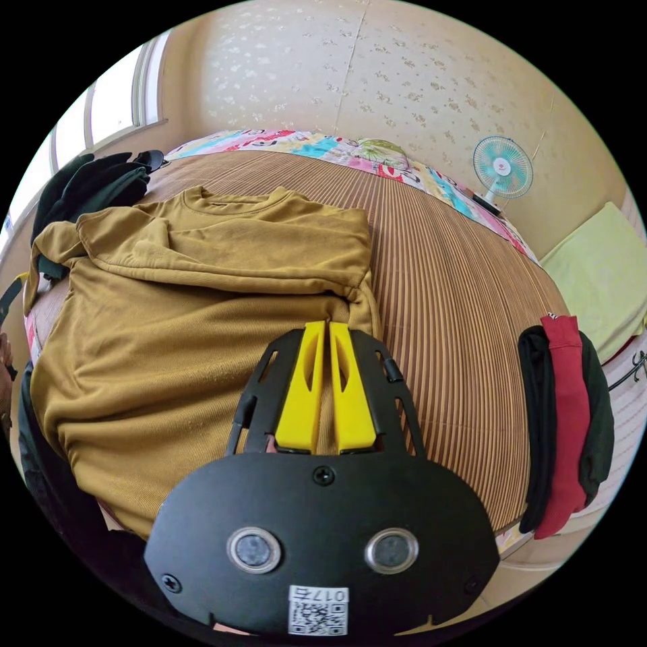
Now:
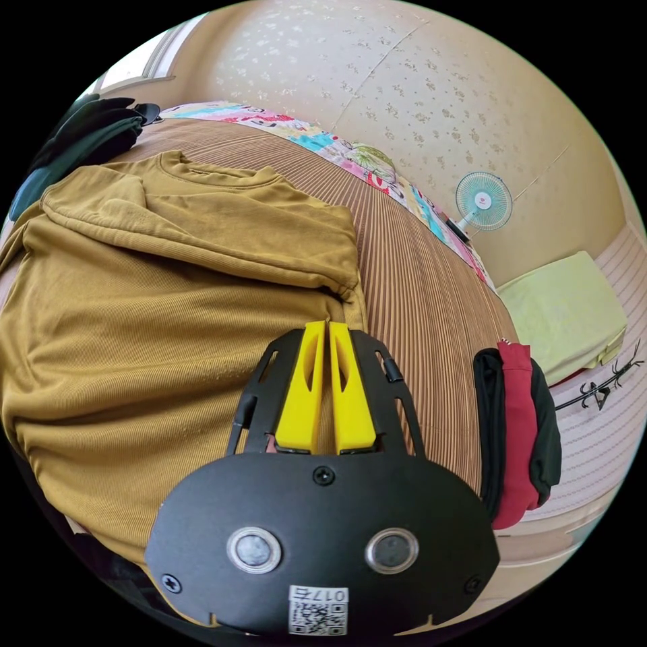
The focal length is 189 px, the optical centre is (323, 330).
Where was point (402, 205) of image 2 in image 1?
[419, 190]
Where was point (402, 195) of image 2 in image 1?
[417, 179]
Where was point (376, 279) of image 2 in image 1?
[390, 271]
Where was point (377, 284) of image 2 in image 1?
[391, 275]
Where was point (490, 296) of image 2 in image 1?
[532, 269]
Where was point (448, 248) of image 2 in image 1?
[478, 224]
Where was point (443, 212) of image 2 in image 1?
[468, 188]
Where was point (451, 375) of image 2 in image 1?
[488, 362]
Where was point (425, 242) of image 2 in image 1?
[449, 222]
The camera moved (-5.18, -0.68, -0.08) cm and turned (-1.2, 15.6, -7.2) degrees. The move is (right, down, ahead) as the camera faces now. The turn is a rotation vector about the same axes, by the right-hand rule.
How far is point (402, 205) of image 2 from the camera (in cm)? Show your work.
Match in image 1: (419, 190)
Lens distortion: too large to triangulate
Depth: about 69.4 cm
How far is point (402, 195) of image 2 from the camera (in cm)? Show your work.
Match in image 1: (417, 179)
Lens distortion: too large to triangulate
Depth: about 84.2 cm
